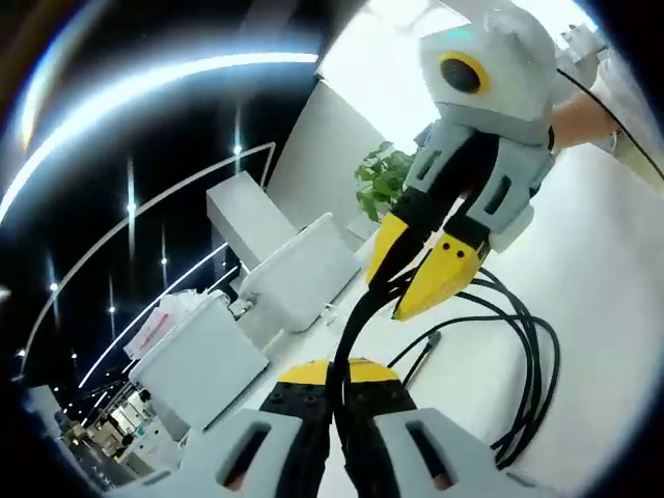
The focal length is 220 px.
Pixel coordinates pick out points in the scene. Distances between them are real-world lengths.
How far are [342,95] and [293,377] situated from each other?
302.2cm

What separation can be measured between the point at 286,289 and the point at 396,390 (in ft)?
1.960

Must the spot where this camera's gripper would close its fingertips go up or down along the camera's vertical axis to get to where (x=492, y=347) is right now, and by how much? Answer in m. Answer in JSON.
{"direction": "down", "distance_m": 0.035}

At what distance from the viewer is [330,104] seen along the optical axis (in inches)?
96.31

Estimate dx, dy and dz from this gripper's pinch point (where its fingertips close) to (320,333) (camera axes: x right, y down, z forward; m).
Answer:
(-0.047, 0.156, 0.409)

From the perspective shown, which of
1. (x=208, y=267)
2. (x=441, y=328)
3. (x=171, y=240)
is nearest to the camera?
(x=441, y=328)

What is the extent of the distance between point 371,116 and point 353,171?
33.42 inches

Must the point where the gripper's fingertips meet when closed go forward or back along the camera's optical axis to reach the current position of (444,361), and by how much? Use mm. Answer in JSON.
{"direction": "forward", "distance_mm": 59}

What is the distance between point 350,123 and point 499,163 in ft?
9.501

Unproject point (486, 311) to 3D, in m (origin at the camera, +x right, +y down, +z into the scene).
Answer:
(0.158, 0.063, 0.191)

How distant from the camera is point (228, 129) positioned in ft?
7.368

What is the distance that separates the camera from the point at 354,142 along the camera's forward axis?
103.35 inches

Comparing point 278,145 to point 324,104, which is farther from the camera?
point 278,145

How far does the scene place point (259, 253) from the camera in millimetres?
2742

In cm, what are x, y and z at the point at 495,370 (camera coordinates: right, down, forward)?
(12.8, 9.7, 12.5)

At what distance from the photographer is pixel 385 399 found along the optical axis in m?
0.065

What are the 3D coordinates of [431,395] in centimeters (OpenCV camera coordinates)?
(8.4, 13.2, 15.7)

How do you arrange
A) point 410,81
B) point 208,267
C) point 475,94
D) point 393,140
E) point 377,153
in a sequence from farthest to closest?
point 208,267 > point 393,140 > point 410,81 > point 377,153 > point 475,94

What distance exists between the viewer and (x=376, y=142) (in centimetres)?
244.4

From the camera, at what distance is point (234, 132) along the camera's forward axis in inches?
93.62

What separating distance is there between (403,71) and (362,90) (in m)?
0.585

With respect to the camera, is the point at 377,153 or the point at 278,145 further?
the point at 278,145

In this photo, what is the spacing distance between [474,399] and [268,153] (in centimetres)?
400.0

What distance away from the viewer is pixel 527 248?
19.7 cm

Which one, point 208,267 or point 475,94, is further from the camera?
point 208,267

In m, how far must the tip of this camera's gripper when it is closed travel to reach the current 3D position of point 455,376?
0.129

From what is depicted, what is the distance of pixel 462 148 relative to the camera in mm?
112
